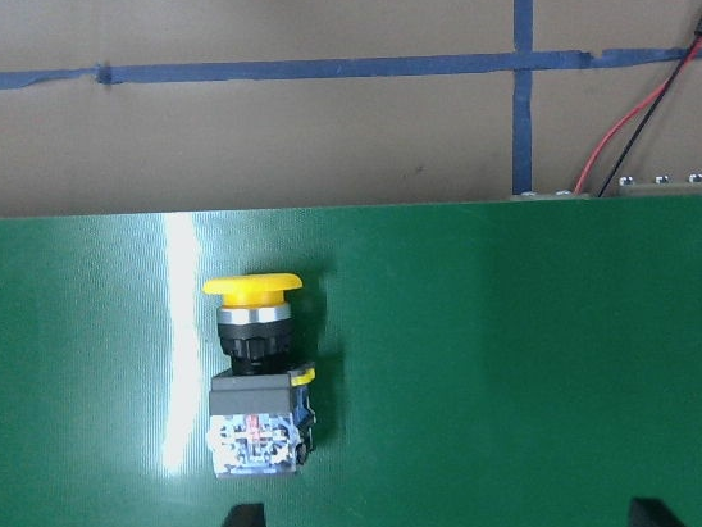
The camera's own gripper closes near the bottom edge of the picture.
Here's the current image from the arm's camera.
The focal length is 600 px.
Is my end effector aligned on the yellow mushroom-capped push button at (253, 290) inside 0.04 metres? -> Nope
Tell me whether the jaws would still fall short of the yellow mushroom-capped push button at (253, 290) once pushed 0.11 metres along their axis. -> Nope
